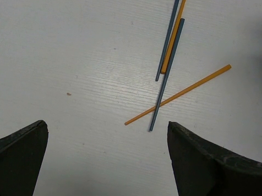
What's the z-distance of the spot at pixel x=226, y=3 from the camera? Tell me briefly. Estimated at 0.366 metres.
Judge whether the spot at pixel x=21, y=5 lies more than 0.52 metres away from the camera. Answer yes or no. no
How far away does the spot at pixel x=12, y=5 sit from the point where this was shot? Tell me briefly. Somewhere near 0.339 metres.
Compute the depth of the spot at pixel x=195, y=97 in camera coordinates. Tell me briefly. The spot at pixel x=195, y=97 sits about 0.340 metres away.
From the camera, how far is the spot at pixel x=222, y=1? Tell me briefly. 0.366 metres from the camera.
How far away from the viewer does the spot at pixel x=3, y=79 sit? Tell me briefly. Close to 0.322 metres.
